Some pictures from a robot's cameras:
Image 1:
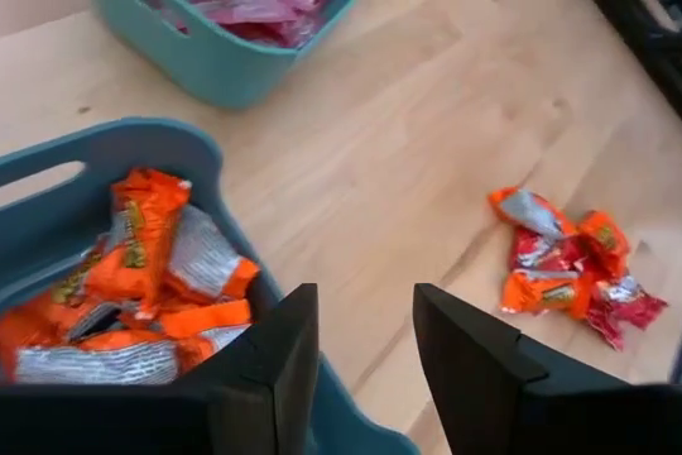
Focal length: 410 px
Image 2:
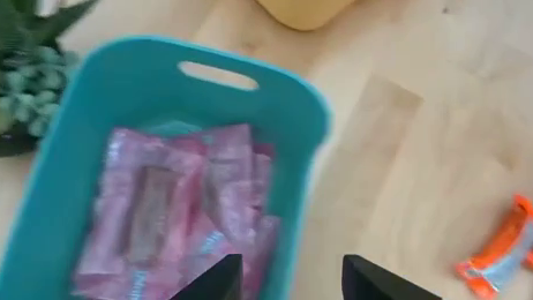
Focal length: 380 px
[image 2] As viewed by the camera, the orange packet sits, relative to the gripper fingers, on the right.
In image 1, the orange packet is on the left.
